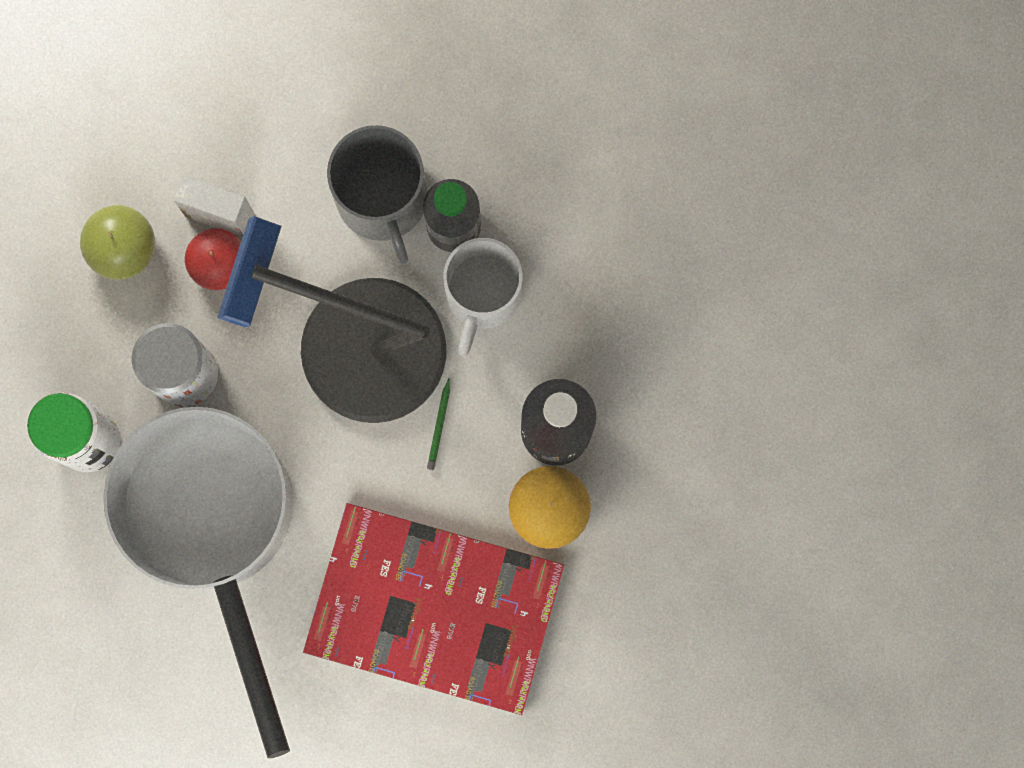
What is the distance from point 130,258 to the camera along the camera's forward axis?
2.19 meters

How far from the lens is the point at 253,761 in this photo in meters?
2.19

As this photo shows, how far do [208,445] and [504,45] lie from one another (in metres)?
0.49

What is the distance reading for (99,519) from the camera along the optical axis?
2214mm

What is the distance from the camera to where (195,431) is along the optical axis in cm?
222.0

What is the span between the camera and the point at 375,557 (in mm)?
2189

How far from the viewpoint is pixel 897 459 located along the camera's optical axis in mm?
2222

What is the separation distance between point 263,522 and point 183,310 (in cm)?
22.4

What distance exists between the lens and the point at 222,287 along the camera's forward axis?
2.21m

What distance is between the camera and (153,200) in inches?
88.65

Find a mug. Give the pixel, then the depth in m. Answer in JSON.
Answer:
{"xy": [482, 286], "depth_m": 2.238}

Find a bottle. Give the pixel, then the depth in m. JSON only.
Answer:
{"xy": [451, 214], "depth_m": 2.116}

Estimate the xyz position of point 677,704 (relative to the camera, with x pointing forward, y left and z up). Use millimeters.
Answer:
(2193, -159, -309)

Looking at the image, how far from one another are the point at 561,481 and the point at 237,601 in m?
0.32

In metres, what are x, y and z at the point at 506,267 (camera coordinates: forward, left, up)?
(2.240, 0.005, 0.115)

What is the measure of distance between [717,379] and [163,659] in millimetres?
603
